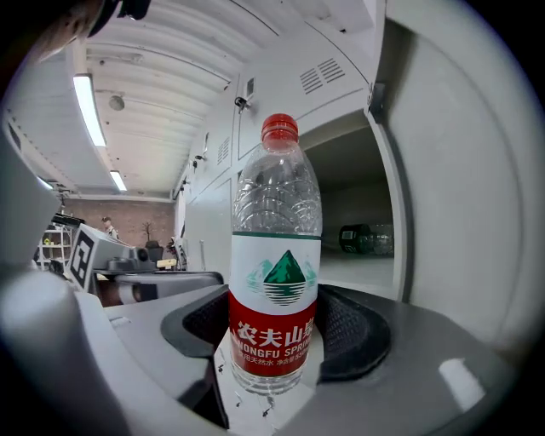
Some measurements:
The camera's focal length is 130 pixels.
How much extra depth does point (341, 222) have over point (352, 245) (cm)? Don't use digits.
Thirteen centimetres.
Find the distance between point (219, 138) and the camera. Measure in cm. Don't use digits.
Thirty-five centimetres.
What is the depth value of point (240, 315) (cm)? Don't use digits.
Six centimetres.
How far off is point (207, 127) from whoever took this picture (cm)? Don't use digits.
Forty-six centimetres.
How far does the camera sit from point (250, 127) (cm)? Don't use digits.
Twenty-three centimetres.
